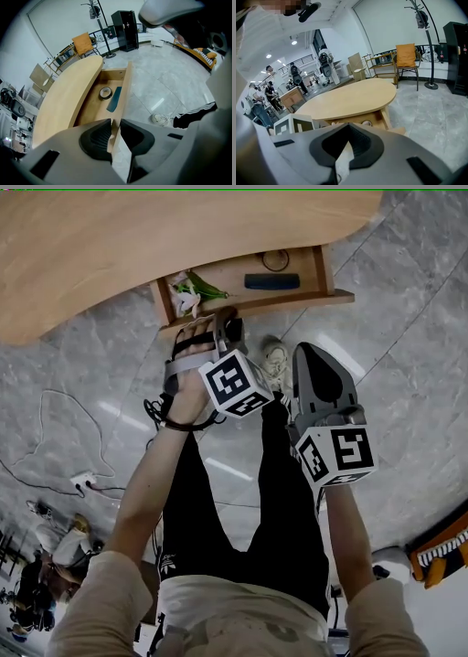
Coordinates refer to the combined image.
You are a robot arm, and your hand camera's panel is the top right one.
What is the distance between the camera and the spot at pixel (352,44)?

1793mm.

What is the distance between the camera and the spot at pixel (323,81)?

2584mm.

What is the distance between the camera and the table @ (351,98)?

424mm.

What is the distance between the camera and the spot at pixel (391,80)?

1243mm.

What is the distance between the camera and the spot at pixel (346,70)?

2675mm.

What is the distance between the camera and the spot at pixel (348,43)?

1847mm.

